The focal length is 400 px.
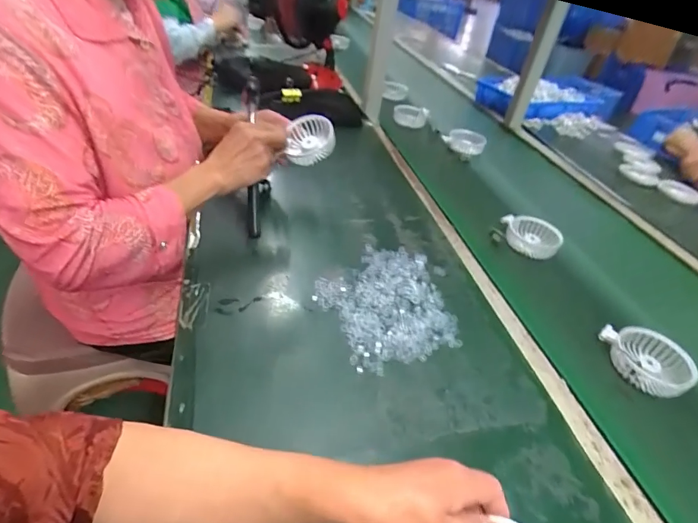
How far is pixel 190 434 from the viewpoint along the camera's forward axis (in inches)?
12.96

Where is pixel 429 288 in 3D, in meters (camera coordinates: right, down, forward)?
(0.113, 0.038, 0.555)

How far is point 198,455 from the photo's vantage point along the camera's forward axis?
1.019 ft

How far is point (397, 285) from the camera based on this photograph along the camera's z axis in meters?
0.556

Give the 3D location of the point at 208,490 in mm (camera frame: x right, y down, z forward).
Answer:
(-102, 166, 290)

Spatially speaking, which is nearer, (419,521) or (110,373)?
(419,521)

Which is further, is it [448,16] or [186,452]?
[448,16]

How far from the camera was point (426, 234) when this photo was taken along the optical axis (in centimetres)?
66.2

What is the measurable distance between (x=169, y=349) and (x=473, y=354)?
0.487m

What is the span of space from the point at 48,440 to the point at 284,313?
0.272 meters

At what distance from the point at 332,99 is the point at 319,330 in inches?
23.48

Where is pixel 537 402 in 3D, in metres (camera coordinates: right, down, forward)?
(0.213, 0.159, 0.447)

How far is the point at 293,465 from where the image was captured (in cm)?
30.0

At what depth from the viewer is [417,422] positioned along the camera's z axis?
0.415 meters

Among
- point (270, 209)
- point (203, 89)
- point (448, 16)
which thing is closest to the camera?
point (270, 209)

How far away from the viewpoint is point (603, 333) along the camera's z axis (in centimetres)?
52.3

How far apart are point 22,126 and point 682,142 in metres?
1.397

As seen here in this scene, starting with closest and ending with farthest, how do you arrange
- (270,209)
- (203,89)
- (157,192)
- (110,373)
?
(157,192) < (270,209) < (110,373) < (203,89)

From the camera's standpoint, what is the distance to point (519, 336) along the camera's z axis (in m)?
0.518

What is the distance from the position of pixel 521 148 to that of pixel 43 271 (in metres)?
1.109

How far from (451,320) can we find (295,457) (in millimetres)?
288

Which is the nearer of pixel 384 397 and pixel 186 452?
pixel 186 452

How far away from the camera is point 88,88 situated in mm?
441
